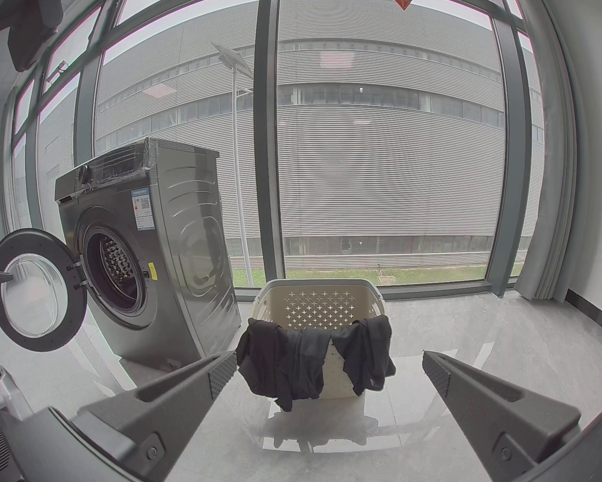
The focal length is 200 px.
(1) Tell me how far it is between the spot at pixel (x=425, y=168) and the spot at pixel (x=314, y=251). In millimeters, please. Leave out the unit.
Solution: 783
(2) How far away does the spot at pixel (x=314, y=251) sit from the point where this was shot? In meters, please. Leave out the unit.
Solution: 1.162
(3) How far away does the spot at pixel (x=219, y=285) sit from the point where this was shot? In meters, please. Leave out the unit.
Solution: 0.805
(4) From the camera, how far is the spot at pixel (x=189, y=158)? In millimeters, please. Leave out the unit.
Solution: 616
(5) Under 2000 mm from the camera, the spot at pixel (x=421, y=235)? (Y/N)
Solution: Y.
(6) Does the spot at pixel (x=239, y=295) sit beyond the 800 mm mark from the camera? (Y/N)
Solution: Y.
